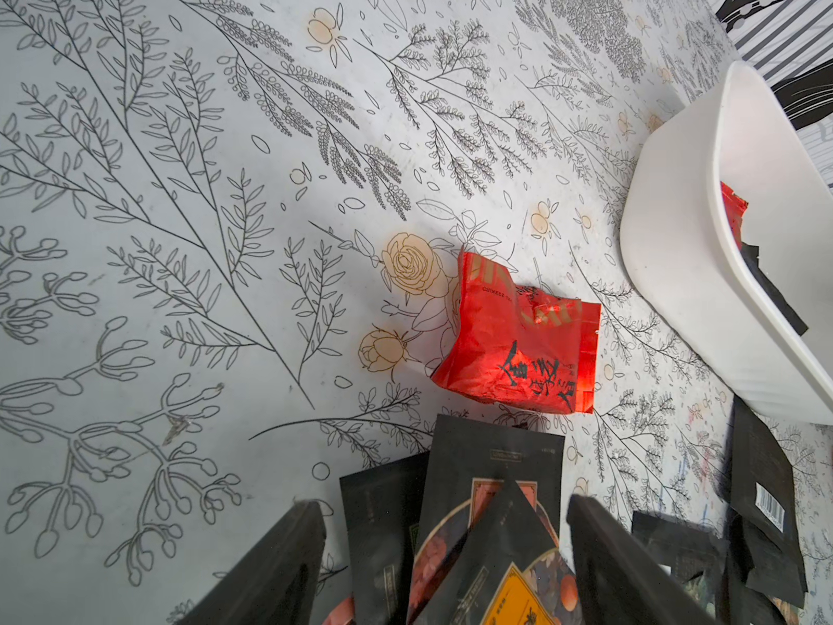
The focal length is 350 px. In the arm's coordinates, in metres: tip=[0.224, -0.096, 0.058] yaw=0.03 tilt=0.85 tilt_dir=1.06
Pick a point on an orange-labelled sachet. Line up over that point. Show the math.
Orange-labelled sachet: pixel (496, 574)
Spot straight below the gripper: (387, 487)
Error right in the image ≈ 0.041 m
Error up in the image ≈ -0.031 m
Image right, in the arm's axes = (cos(yaw), sin(yaw)) = (cos(0.03), sin(0.03)) = (1.000, 0.030)
Image up, in the arm's axes = (-sin(yaw), cos(yaw)) = (-0.030, 1.000)
Move = error right × image right + error up × image up = 0.041 × (1.000, 0.030) + (-0.031) × (-0.030, 1.000) = (0.042, -0.030) m
Goal = tip + move = (0.224, -0.096) + (0.042, -0.030) = (0.266, -0.126) m
Distance to move = √(0.042² + (-0.030)²) = 0.052 m
Lined up before moving (within 0.02 m)? 0.052 ≥ 0.02, so no
